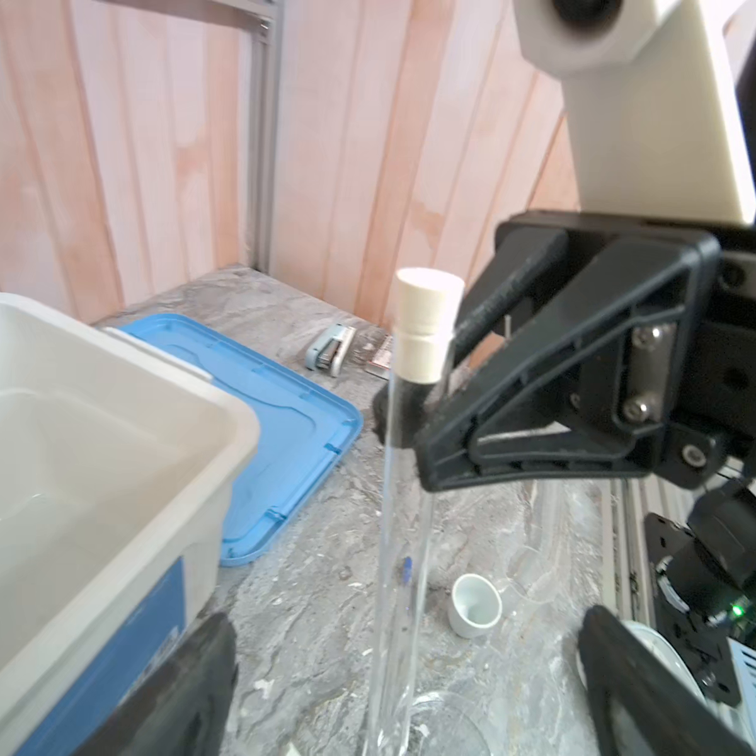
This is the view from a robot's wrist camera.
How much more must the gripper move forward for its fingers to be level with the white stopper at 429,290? 2.6 centimeters
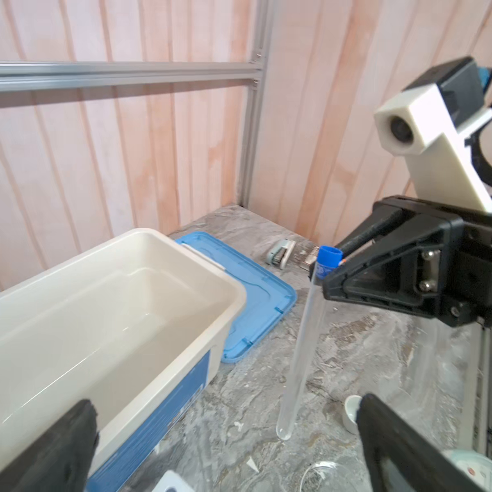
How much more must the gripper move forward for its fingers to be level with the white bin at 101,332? 30.9 centimeters
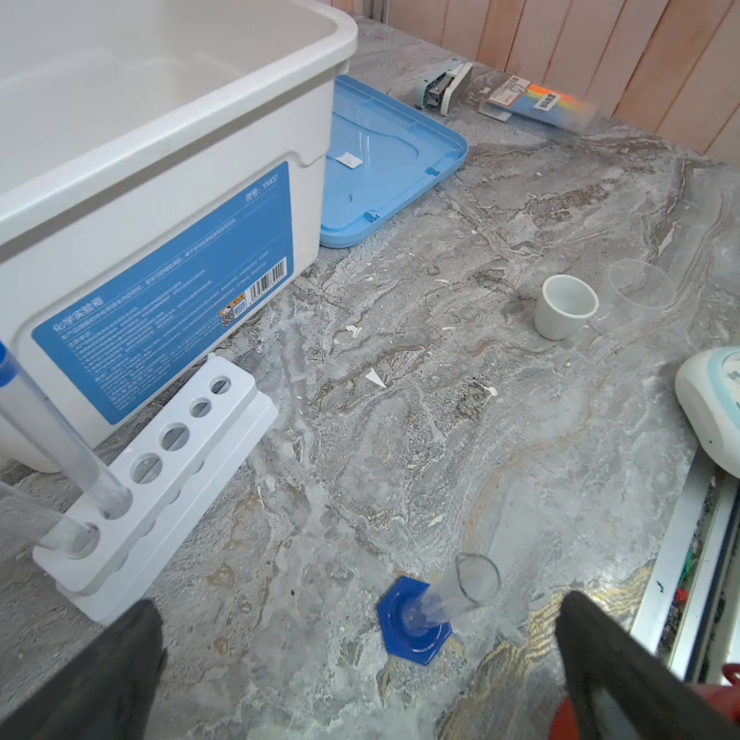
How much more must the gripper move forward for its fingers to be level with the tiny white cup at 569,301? 28.5 centimeters
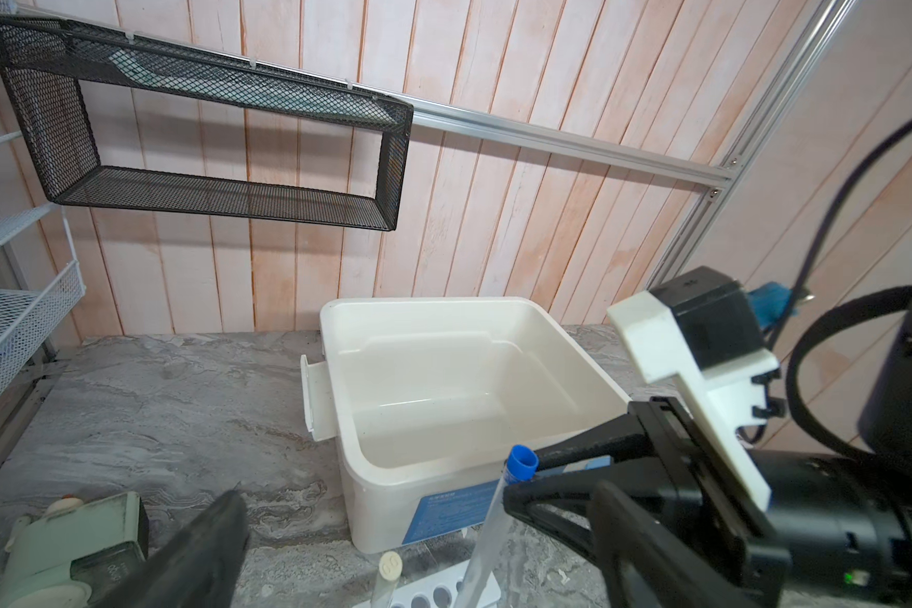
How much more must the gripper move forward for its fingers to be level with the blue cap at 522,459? 8.1 centimeters
